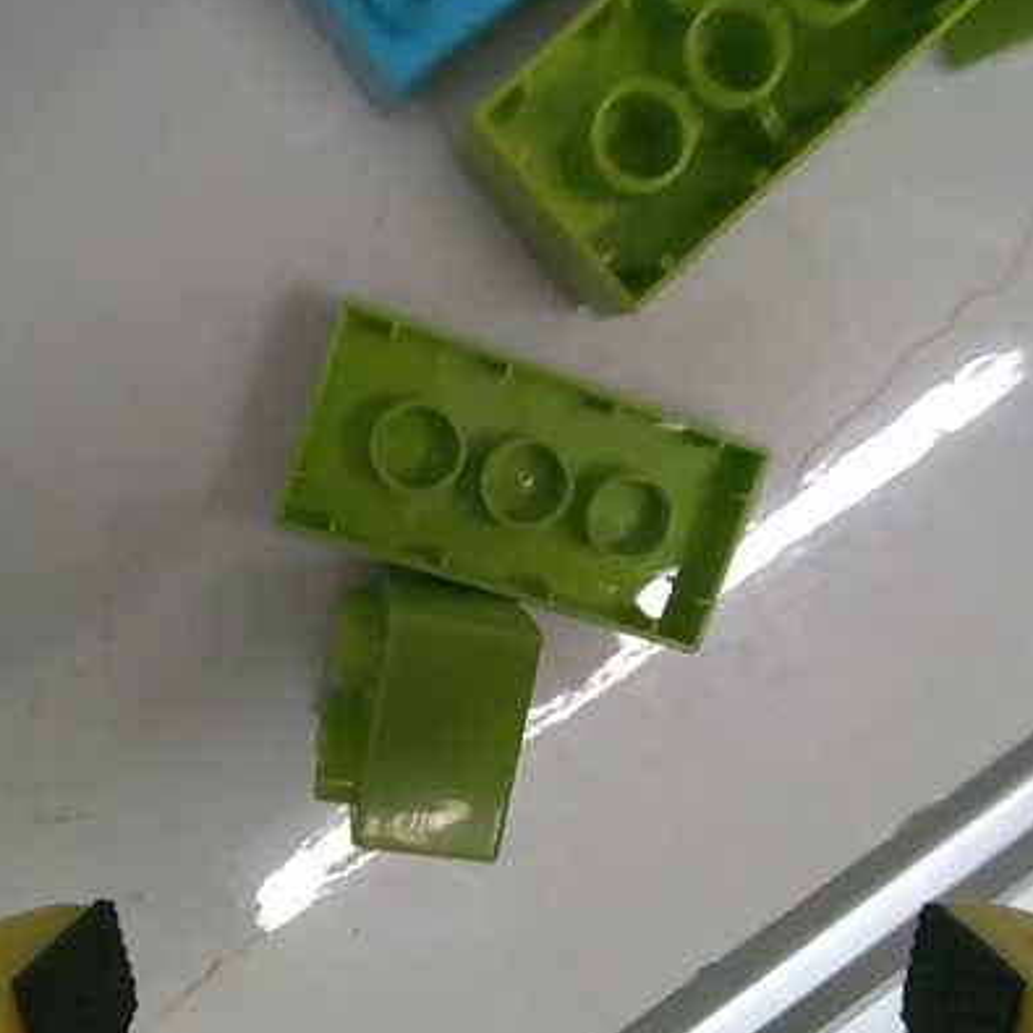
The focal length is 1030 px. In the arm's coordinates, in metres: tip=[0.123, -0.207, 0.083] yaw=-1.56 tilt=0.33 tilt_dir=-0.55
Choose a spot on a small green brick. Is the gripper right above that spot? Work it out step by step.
Small green brick: at (427, 704)
Going straight down, the gripper lands at: (458, 799)
Offset right in the image ≈ -0.004 m
Offset up in the image ≈ 0.012 m
Image right, in the arm's axes = (cos(yaw), sin(yaw)) = (cos(-1.56), sin(-1.56)) = (0.011, -1.000)
Image up, in the arm's axes = (-sin(yaw), cos(yaw)) = (1.000, 0.011)
Move = offset right × image right + offset up × image up = -0.004 × (0.011, -1.000) + 0.012 × (1.000, 0.011) = (0.012, 0.004) m
Target = tip + move = (0.123, -0.207) + (0.012, 0.004) = (0.135, -0.203) m
Distance to move = √(0.012² + 0.004²) = 0.013 m
Lined up (within 0.02 m)? 0.013 < 0.02, so yes
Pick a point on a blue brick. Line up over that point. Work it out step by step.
Blue brick: at (398, 9)
Going straight down, the gripper lands at: (458, 799)
Offset right in the image ≈ -0.004 m
Offset up in the image ≈ 0.094 m
Image right, in the arm's axes = (cos(yaw), sin(yaw)) = (cos(-1.56), sin(-1.56)) = (0.011, -1.000)
Image up, in the arm's axes = (-sin(yaw), cos(yaw)) = (1.000, 0.011)
Move = offset right × image right + offset up × image up = -0.004 × (0.011, -1.000) + 0.094 × (1.000, 0.011) = (0.094, 0.005) m
Target = tip + move = (0.123, -0.207) + (0.094, 0.005) = (0.217, -0.202) m
Distance to move = √(0.094² + 0.005²) = 0.094 m
Already lined up (within 0.02 m)? 0.094 ≥ 0.02, so no
